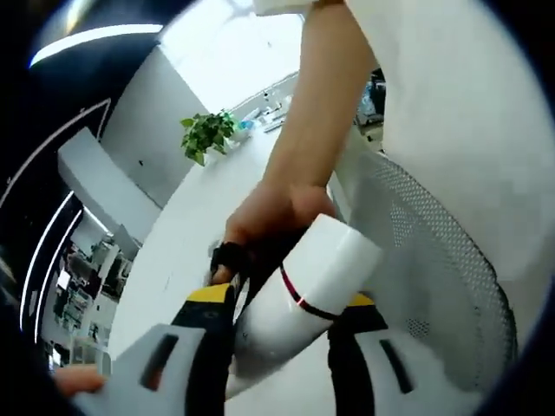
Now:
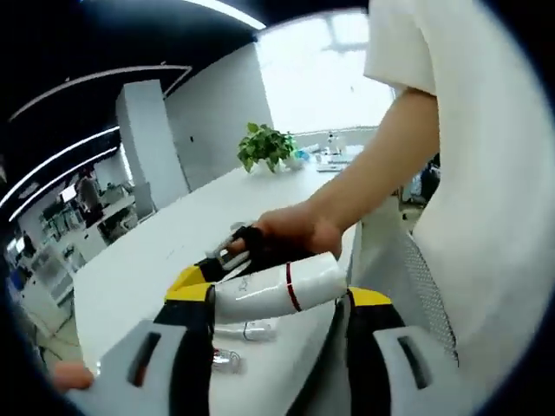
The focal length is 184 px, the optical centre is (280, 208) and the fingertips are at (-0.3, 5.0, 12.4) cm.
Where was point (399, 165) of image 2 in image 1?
[340, 89]
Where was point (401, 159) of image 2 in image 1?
[339, 82]
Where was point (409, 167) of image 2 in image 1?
[353, 89]
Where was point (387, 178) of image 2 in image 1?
[336, 108]
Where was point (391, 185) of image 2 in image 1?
[345, 115]
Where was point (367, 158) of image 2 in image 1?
[303, 97]
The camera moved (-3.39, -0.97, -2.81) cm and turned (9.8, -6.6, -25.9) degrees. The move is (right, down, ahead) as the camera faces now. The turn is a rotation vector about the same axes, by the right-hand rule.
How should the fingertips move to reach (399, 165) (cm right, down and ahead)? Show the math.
Match in image 1: (340, 89)
Lens distortion: too large to triangulate
Depth ≈ 18.9 cm
Right of the camera ≈ 14.8 cm
Down from the camera ≈ -5.4 cm
Offset = (right, down, depth) − fingertips = (14.8, -5.4, 18.9) − (-0.3, 5.0, 12.4) = (15.1, -10.4, 6.5) cm
If I closed now, would that point be between the fingertips? no
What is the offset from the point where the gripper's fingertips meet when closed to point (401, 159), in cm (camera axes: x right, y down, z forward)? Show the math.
Match in image 1: (339, 82)
Lens distortion: too large to triangulate
Depth ≈ 18.5 cm
Right of the camera ≈ 14.9 cm
Down from the camera ≈ -6.1 cm
Offset = (right, down, depth) − fingertips = (14.9, -6.1, 18.5) − (-0.3, 5.0, 12.4) = (15.2, -11.1, 6.1) cm
If I closed now, would that point be between the fingertips? no
